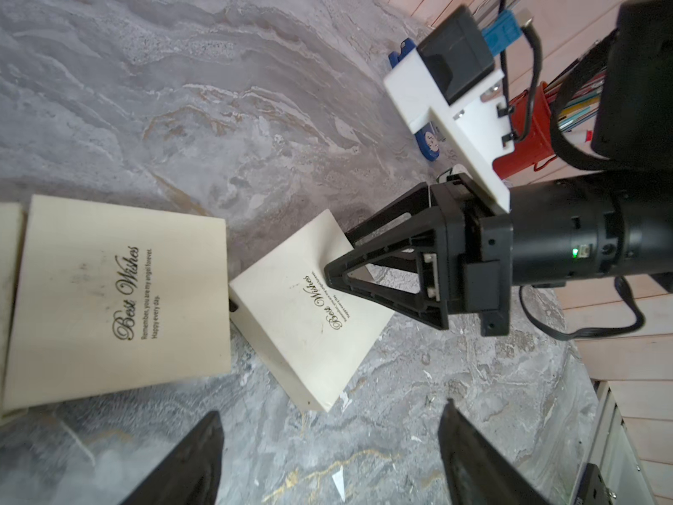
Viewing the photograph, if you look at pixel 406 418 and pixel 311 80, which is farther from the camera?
pixel 311 80

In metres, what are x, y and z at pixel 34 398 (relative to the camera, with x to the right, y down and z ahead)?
(-0.109, 0.049, 0.099)

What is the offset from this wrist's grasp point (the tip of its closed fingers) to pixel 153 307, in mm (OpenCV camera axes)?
(-83, -28, 34)

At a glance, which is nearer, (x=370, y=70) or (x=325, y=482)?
(x=325, y=482)

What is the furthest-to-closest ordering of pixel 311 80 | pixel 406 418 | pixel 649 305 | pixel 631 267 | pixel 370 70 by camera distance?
pixel 649 305 > pixel 370 70 > pixel 311 80 > pixel 406 418 > pixel 631 267

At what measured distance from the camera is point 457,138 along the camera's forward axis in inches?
5.14

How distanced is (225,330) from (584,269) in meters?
0.184

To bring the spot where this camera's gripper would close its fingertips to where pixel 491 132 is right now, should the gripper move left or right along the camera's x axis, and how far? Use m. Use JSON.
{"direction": "right", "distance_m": 0.078}

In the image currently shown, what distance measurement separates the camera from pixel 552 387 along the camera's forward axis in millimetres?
412

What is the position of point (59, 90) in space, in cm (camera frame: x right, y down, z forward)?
(-15.9, -8.7, 16.1)

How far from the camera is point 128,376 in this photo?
4.56 inches

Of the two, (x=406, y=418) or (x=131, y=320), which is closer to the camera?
(x=131, y=320)

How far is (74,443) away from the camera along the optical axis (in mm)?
124

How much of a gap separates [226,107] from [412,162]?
0.227 meters

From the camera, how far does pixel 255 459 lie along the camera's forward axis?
164mm

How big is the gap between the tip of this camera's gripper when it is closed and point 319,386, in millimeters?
76

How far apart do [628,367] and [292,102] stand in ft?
2.347

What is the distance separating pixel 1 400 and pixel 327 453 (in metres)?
0.168

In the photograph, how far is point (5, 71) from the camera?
14.9 cm

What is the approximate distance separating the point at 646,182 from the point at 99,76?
0.305 m

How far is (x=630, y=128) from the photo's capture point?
0.124 m

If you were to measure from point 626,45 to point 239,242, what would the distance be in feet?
0.705

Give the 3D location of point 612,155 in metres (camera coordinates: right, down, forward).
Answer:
(0.128, -0.042, 0.135)

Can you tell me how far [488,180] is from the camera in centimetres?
13.6

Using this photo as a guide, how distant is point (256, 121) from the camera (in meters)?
0.235

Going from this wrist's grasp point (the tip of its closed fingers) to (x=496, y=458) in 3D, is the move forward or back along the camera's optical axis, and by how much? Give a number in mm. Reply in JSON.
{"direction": "back", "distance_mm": 25}

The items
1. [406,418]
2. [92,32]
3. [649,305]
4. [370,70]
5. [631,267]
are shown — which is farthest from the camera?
[649,305]
